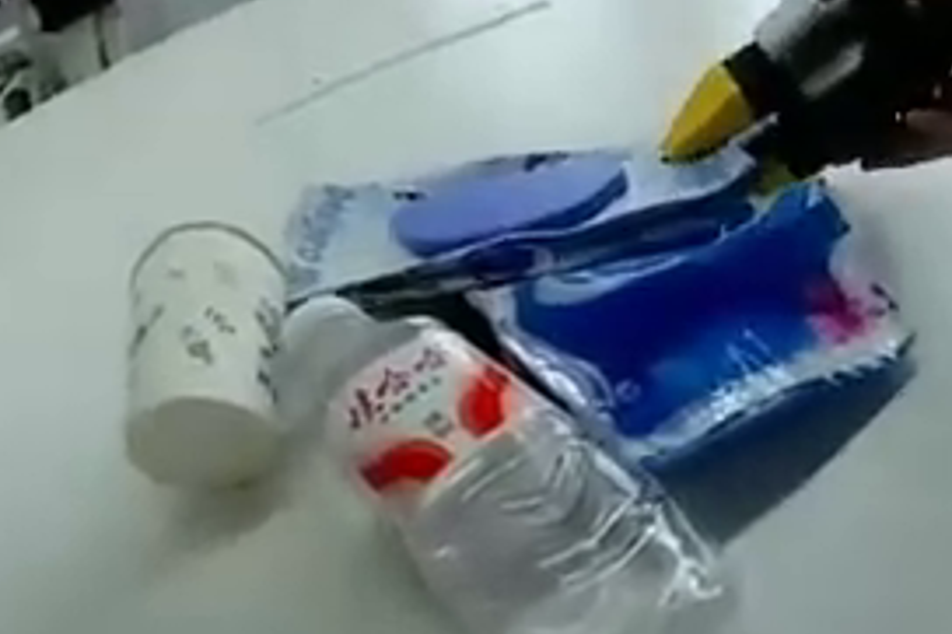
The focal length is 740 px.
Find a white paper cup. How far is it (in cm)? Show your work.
Pixel: (208, 285)
Opposite edges: (202, 486), (210, 226)
Apparent size = √((210 - 202)² + (486 - 226)²) = 260 px
Actual size ≈ 9.4 cm
Distance = focal length · actual size / apparent size = 740 · 9.4 / 260 = 26.8 cm
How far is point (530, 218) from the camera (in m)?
0.29
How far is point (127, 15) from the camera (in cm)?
148.1
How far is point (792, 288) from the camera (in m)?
0.22
